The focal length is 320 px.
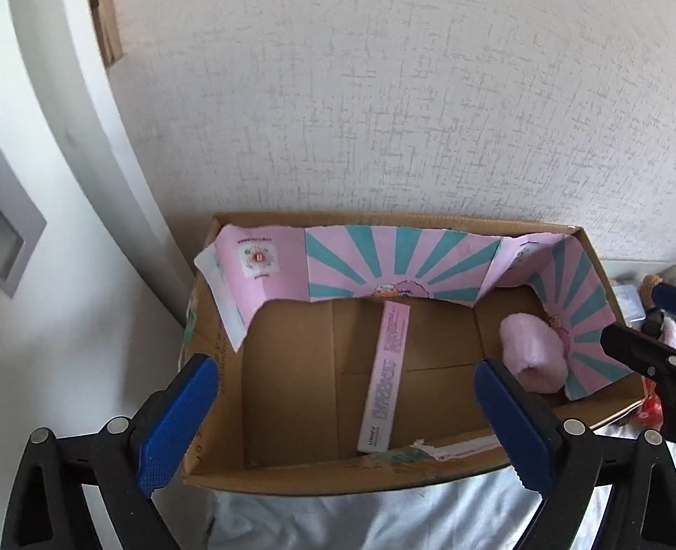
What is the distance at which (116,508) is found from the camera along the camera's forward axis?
1.57 inches

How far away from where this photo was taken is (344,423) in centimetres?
23.0

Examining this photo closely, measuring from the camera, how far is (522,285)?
0.989ft

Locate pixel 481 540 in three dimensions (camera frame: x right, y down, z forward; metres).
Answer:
(0.115, 0.215, 0.176)

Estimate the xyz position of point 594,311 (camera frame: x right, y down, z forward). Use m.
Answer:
(0.217, 0.029, 0.210)

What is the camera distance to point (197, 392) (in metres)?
0.093

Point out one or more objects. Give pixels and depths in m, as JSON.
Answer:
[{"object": "long pink carton", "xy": [385, 376], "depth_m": 0.249}, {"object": "fluffy pink roll", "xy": [534, 362], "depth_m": 0.221}, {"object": "cardboard box", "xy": [226, 366], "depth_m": 0.218}]

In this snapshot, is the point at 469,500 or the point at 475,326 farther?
the point at 475,326

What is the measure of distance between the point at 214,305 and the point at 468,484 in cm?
24.1

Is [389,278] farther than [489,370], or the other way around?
[389,278]

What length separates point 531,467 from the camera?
6.1 centimetres

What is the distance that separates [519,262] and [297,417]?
236 mm

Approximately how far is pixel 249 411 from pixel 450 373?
169mm

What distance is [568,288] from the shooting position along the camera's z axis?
0.787 feet

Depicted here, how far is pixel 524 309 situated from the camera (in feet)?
0.943

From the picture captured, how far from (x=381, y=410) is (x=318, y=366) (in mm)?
62

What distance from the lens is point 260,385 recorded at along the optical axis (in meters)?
0.243

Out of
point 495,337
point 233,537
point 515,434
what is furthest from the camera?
point 495,337
